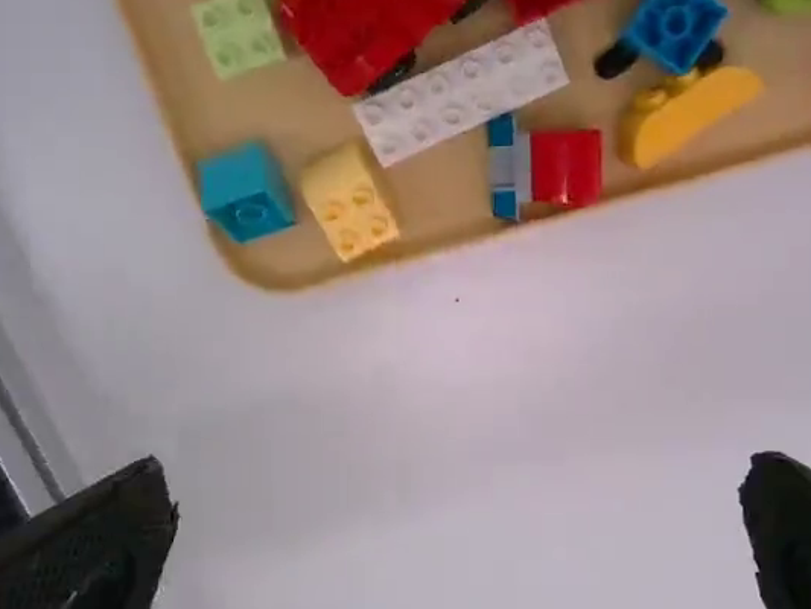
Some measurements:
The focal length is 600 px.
After a 500 millimeters push forward along its pointing axis, is the end effector still shy of the light green block at (236,25)?
A. No
B. Yes
A.
What direction, left or right, puts the gripper in line with the light green block at (236,25)?
A. right
B. left
B.
what's the forward distance to the pale yellow block at (341,191) from the fingertips along the tool axis
A. 306 millimeters
B. 90 millimeters
C. 135 millimeters
D. 203 millimeters
D.
Is the pale yellow block at (341,191) located on the left relative to the gripper in this image?
A. Yes
B. No
A.
If the gripper were to line up with the teal block at (247,200), would it shift left or right?
A. right
B. left
B.
Depth to the teal block at (247,200), please.
A. 501 millimeters
B. 160 millimeters
C. 283 millimeters
C.
Looking at the wrist feed, should the fingers be moved up or down to point at the light green block at (236,25)?
A. up
B. down
A.
